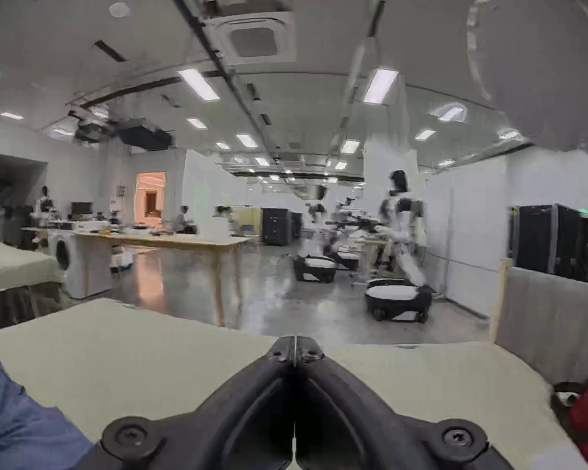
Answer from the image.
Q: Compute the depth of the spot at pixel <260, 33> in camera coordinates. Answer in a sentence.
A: In camera coordinates, the spot at pixel <260, 33> has a depth of 225.7 cm.
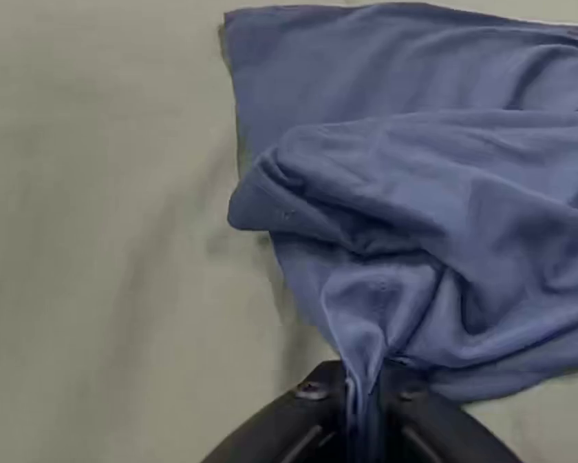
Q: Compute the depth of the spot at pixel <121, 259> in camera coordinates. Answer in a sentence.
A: In camera coordinates, the spot at pixel <121, 259> has a depth of 14.9 cm.
